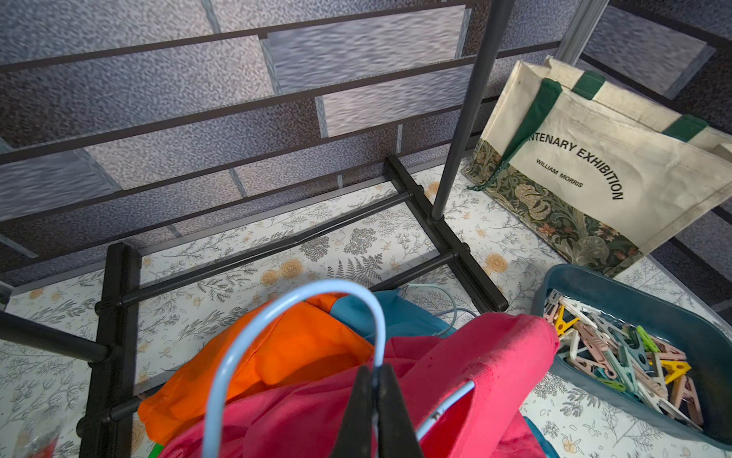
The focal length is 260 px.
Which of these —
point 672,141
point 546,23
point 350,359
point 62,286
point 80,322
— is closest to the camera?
point 350,359

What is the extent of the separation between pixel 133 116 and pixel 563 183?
688mm

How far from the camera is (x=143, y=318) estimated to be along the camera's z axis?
0.44 meters

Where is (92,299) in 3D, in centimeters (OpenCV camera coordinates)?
(-46.8, 11.3, 45.7)

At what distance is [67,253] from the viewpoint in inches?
19.27

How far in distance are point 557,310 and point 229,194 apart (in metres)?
0.63

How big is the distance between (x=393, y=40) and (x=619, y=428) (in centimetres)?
63.8

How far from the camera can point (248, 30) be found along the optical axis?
363 millimetres

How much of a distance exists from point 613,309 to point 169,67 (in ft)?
2.46

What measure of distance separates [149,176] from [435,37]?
0.55m

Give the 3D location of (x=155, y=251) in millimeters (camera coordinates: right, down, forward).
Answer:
(-419, 43, 529)

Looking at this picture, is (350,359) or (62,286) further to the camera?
(62,286)

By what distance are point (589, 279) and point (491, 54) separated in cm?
36.1

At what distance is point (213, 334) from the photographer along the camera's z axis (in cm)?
42.2

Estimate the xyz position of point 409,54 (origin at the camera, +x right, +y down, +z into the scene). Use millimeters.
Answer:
(79, -298, 475)

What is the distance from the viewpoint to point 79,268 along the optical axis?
0.50 m

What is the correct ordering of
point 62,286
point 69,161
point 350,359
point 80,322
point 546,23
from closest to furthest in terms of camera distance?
point 350,359, point 69,161, point 80,322, point 62,286, point 546,23

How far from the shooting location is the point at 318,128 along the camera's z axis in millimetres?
508

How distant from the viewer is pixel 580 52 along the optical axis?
0.57 meters

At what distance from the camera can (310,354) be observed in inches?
11.78

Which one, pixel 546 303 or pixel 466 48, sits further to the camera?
pixel 466 48

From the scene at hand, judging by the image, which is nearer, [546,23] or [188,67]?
[188,67]

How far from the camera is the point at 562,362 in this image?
1.093ft
